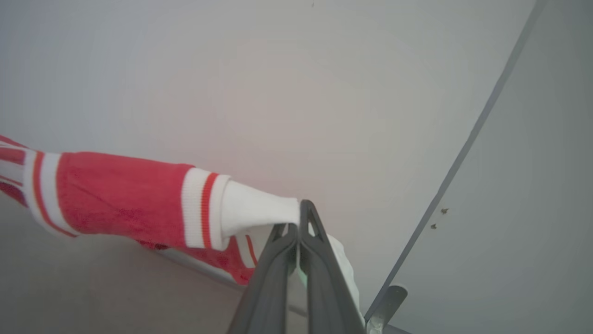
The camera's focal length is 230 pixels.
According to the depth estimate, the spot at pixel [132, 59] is 12.8 in from the camera.
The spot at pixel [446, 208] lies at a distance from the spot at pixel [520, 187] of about 4.1 in.
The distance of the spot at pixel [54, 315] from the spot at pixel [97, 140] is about 11.3 in.
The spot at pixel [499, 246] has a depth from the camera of 14.8 in.
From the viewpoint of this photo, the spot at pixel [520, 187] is 12.8 in away.
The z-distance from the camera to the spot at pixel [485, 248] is 15.1 in.
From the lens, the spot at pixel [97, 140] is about 16.4 in away.
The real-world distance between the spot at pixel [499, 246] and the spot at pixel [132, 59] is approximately 25.8 in.
